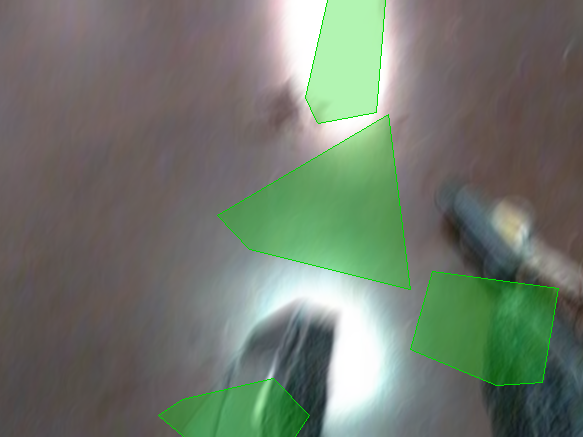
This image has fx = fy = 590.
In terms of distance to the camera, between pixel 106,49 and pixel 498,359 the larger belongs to pixel 106,49.
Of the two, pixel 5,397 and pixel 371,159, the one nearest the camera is pixel 5,397.
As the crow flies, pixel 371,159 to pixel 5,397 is 150 millimeters.
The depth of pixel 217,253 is 211 millimeters.
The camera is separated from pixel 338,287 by 190 millimeters.
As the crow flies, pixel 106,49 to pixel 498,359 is 280 millimeters.
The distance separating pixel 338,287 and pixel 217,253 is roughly 47 millimeters.
